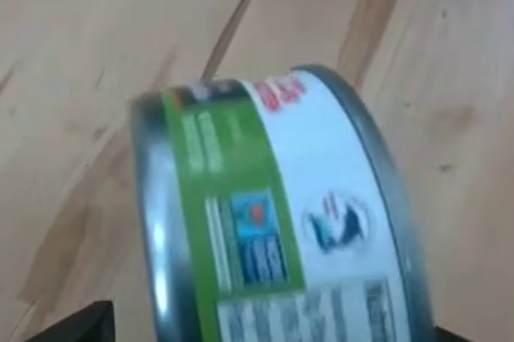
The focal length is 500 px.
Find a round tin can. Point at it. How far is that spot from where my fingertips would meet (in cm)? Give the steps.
Where the fingertips would meet: pixel (241, 319), depth ≈ 11.0 cm
Round tin can: pixel (291, 296), depth ≈ 6.7 cm
Ahead = object depth - fingertip depth = 6.7 - 11.0 = -4.3 cm
Right of the fingertips ≈ 0.3 cm
Down from the fingertips ≈ -1.0 cm
Distance = √(ahead² + right² + down²) = √((-4.3)² + 0.3² + (-1.0)²) = 4.4 cm
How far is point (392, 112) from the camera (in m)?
0.16
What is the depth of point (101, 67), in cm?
15.0
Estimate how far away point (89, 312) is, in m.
0.10
